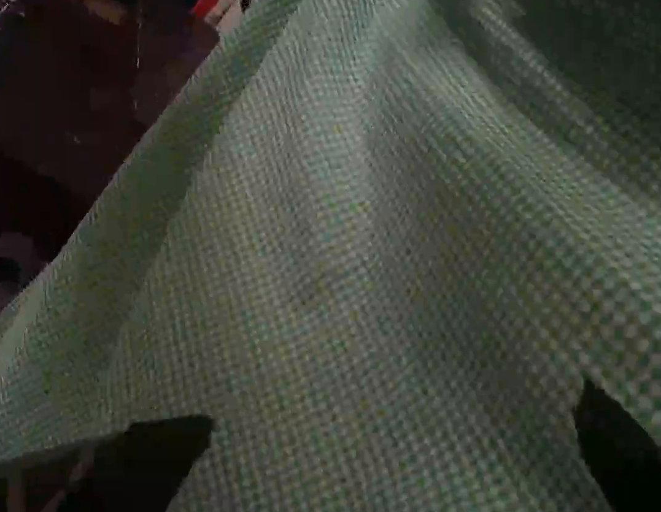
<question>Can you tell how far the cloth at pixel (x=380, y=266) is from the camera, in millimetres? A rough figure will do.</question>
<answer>The depth is 313mm.</answer>
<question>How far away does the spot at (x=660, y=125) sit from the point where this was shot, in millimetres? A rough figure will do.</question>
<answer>About 248mm from the camera.</answer>
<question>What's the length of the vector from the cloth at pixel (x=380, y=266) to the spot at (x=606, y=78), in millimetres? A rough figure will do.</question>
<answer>Approximately 148mm.</answer>
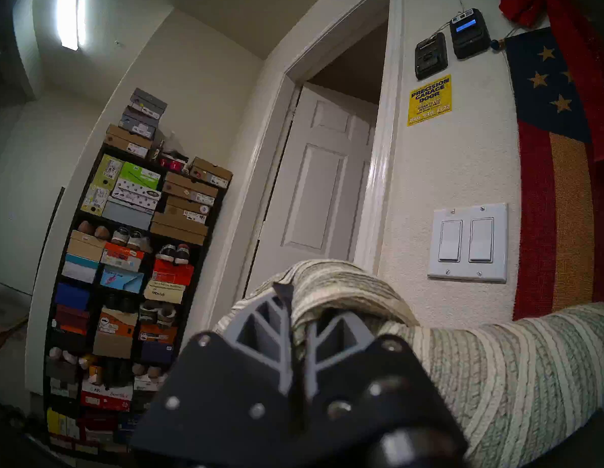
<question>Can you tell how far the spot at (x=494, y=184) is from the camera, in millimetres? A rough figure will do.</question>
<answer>The depth is 340mm.</answer>
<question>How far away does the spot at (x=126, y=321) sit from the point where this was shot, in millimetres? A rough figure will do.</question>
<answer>About 1161mm from the camera.</answer>
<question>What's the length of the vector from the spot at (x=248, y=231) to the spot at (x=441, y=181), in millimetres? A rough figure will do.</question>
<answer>Approximately 964mm.</answer>
